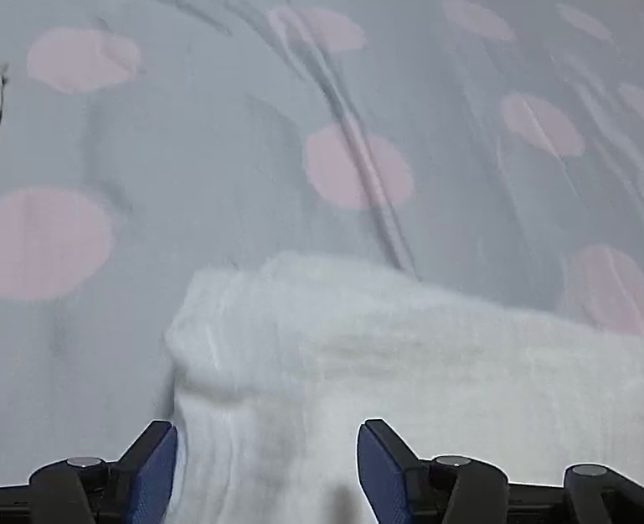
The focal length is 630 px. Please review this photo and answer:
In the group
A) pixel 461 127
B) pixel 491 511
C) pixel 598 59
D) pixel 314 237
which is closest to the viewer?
pixel 491 511

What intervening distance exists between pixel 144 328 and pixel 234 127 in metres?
0.133

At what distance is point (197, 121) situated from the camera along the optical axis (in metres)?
0.321

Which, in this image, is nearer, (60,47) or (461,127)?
(60,47)

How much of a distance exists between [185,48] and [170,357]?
21.3 centimetres

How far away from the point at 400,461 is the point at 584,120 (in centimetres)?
40.8

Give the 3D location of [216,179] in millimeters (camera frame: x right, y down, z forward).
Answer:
(-51, -40, 299)

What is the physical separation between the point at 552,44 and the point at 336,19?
0.217 metres

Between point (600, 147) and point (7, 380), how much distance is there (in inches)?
16.09

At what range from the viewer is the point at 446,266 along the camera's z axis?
0.984 feet

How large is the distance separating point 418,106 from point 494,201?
8.4cm

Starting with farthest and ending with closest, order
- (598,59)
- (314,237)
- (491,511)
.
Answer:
(598,59) > (314,237) > (491,511)

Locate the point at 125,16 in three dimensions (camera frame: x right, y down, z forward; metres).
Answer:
(-0.127, -0.163, 0.372)

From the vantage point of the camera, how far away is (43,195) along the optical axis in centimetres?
26.5

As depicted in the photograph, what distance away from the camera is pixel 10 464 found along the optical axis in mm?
191

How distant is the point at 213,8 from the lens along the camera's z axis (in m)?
0.400

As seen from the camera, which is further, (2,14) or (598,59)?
(598,59)

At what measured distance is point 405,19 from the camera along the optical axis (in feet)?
1.504

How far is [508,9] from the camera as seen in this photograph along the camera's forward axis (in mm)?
536

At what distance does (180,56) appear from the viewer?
0.355 m

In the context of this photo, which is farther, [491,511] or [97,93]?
[97,93]

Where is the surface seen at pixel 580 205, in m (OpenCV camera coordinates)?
(0.163, -0.036, 0.366)

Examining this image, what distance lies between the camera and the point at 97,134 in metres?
0.298
